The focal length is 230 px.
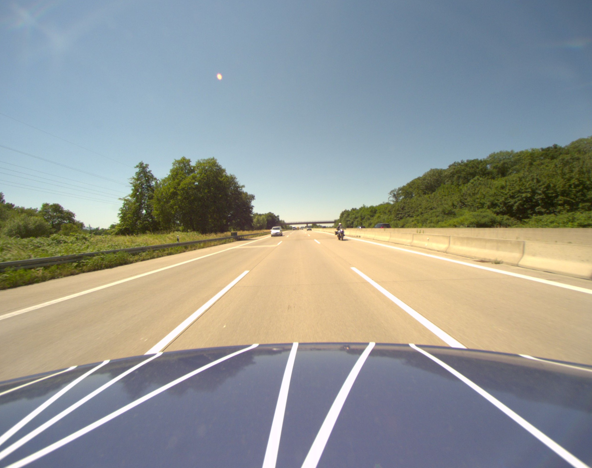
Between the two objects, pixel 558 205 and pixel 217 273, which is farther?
pixel 558 205

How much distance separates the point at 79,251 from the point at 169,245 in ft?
22.1

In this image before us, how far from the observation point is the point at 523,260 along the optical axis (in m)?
7.20

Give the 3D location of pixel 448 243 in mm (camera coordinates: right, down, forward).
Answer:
(7327, 430, 10834)

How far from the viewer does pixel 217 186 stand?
35.2 meters

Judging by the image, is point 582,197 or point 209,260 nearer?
point 209,260

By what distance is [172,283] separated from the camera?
23.9ft

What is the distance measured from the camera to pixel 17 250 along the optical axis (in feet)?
33.1

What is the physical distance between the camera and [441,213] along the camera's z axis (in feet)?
163

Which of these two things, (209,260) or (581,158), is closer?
(209,260)

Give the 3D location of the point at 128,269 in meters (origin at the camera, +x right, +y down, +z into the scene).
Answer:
(-7.87, 1.64, 10.69)

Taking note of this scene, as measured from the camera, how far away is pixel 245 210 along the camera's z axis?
227 ft

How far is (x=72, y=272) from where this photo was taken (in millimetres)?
8924

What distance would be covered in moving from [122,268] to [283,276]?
8.52 m

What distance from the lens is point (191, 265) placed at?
1103 centimetres

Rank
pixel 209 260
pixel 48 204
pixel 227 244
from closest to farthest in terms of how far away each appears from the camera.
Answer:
pixel 209 260
pixel 227 244
pixel 48 204

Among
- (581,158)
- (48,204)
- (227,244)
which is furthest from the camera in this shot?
(48,204)

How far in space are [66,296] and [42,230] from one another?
2795 inches

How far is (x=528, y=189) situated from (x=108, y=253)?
5763cm

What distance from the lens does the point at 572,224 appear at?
83.0ft

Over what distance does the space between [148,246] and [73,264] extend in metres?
5.57

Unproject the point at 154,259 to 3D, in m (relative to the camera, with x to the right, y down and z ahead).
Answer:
(-8.59, 1.57, 13.73)

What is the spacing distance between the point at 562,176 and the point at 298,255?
176ft
